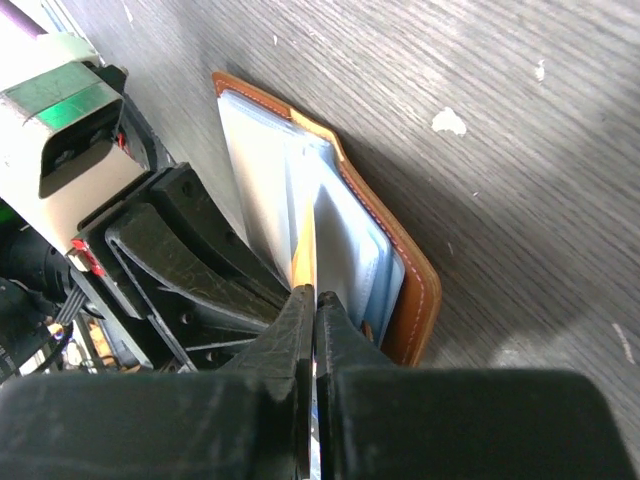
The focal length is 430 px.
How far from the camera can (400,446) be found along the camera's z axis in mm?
31

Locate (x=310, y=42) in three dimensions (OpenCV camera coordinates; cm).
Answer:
(-0.3, -6.5, 14.3)

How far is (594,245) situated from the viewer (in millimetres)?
90

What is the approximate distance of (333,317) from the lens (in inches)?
4.40

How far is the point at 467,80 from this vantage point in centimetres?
10.0

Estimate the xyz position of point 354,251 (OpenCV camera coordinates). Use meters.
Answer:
(0.012, 0.004, 0.147)

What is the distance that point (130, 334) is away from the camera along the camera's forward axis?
0.21 metres

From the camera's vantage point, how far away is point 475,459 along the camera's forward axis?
0.03 m

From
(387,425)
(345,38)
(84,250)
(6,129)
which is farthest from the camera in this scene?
(84,250)

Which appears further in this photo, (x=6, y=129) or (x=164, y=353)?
(x=164, y=353)

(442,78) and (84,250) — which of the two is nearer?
(442,78)

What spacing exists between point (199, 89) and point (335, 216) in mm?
140

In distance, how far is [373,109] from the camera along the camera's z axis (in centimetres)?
13.1

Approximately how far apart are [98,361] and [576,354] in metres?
4.17

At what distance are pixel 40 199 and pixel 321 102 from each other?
116 millimetres

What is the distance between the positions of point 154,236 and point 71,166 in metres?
0.04

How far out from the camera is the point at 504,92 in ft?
0.31

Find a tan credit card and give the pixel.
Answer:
(304, 262)
